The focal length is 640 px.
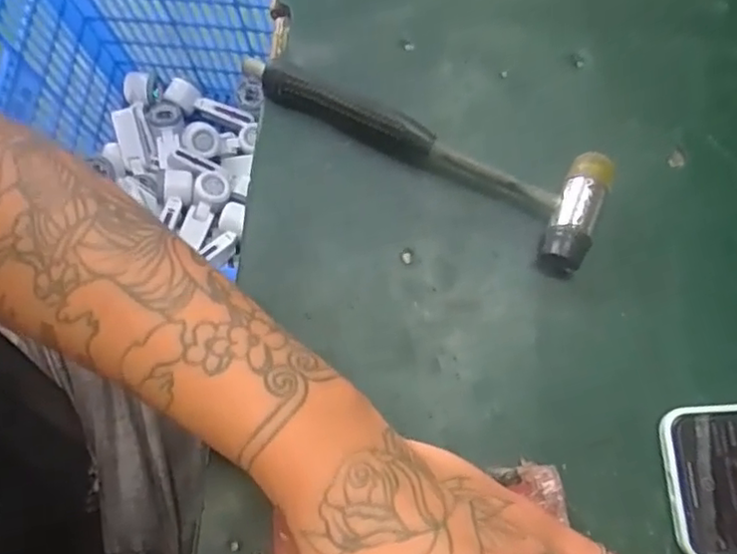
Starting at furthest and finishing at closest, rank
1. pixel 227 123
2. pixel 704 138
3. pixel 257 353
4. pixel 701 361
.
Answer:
1. pixel 227 123
2. pixel 704 138
3. pixel 701 361
4. pixel 257 353

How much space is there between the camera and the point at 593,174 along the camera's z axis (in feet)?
1.121

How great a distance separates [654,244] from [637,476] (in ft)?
0.413

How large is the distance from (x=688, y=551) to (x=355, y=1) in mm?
356

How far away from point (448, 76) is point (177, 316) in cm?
21.9

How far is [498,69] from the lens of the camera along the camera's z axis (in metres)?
0.379

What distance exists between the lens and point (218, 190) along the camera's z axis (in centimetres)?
103.2

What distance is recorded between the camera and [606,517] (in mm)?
320

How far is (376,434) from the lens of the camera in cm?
25.8

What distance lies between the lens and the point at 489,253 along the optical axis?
1.150 ft

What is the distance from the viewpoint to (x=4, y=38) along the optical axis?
837 millimetres

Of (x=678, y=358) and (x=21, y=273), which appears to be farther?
(x=678, y=358)

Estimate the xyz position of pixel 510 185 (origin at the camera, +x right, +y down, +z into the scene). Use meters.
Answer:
(0.076, -0.049, 0.342)

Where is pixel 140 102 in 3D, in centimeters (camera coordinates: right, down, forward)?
(-41.0, -31.5, 115.1)

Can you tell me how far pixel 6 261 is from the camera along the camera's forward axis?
270 millimetres

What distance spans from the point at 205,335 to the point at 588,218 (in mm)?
202

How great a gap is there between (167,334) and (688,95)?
0.320 meters

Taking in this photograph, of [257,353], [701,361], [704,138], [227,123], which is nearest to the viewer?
[257,353]

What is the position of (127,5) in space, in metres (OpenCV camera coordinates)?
(-0.367, -0.414, 0.973)

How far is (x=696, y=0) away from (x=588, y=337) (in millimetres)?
222

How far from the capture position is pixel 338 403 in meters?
0.260

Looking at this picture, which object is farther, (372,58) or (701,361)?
(372,58)

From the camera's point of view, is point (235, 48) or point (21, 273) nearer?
point (21, 273)
